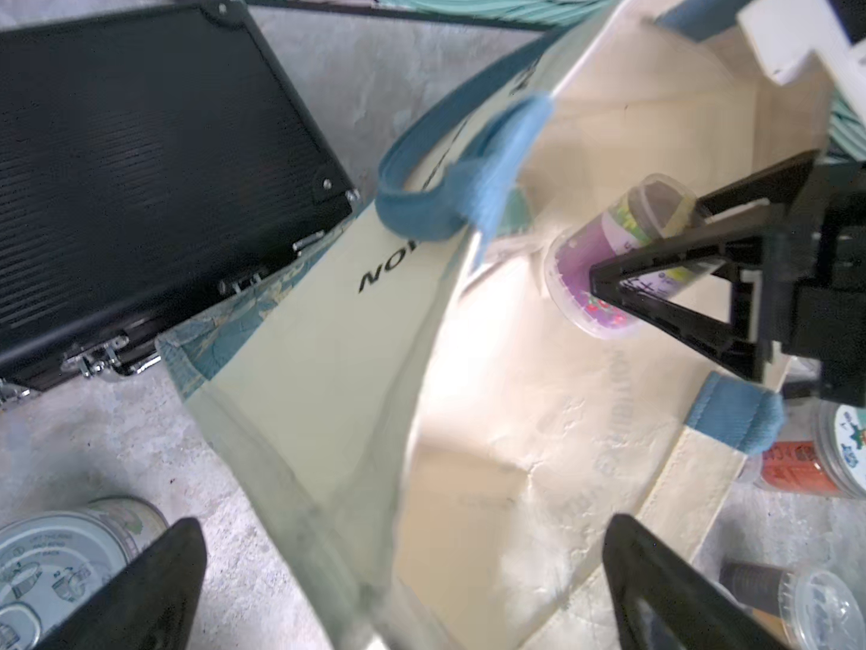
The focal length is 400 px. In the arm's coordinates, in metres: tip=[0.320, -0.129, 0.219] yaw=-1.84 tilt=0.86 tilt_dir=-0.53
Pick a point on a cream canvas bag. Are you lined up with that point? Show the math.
Cream canvas bag: pixel (489, 434)
Spot straight below the gripper: (329, 488)
Gap right in the image ≈ 0.126 m
Gap up in the image ≈ 0.032 m
Image right, in the arm's axes = (cos(yaw), sin(yaw)) = (cos(-1.84), sin(-1.84)) = (-0.266, -0.964)
Image up, in the arm's axes = (-sin(yaw), cos(yaw)) = (0.964, -0.266)
Move = gap right × image right + gap up × image up = 0.126 × (-0.266, -0.964) + 0.032 × (0.964, -0.266) = (-0.003, -0.130) m
Target = tip + move = (0.320, -0.129) + (-0.003, -0.130) = (0.317, -0.259) m
Distance to move = √((-0.003)² + (-0.130)²) = 0.130 m
Lined up (within 0.02 m)? 0.130 ≥ 0.02, so no
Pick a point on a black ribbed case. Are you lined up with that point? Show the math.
Black ribbed case: pixel (56, 185)
Spot straight below the gripper: (329, 488)
Gap right in the image ≈ -0.170 m
Gap up in the image ≈ 0.158 m
Image right, in the arm's axes = (cos(yaw), sin(yaw)) = (cos(-1.84), sin(-1.84)) = (-0.266, -0.964)
Image up, in the arm's axes = (-sin(yaw), cos(yaw)) = (0.964, -0.266)
Move = gap right × image right + gap up × image up = -0.170 × (-0.266, -0.964) + 0.158 × (0.964, -0.266) = (0.198, 0.122) m
Target = tip + move = (0.320, -0.129) + (0.198, 0.122) = (0.518, -0.007) m
Distance to move = √(0.198² + 0.122²) = 0.233 m
Lined up (within 0.02 m)? 0.233 ≥ 0.02, so no
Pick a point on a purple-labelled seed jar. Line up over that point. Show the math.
Purple-labelled seed jar: pixel (598, 253)
Spot straight below the gripper: (329, 488)
Gap right in the image ≈ 0.132 m
Gap up in the image ≈ 0.116 m
Image right, in the arm's axes = (cos(yaw), sin(yaw)) = (cos(-1.84), sin(-1.84)) = (-0.266, -0.964)
Image up, in the arm's axes = (-sin(yaw), cos(yaw)) = (0.964, -0.266)
Move = gap right × image right + gap up × image up = 0.132 × (-0.266, -0.964) + 0.116 × (0.964, -0.266) = (0.077, -0.158) m
Target = tip + move = (0.320, -0.129) + (0.077, -0.158) = (0.397, -0.287) m
Distance to move = √(0.077² + (-0.158)²) = 0.176 m
Lined up before moving (within 0.02 m)? 0.176 ≥ 0.02, so no
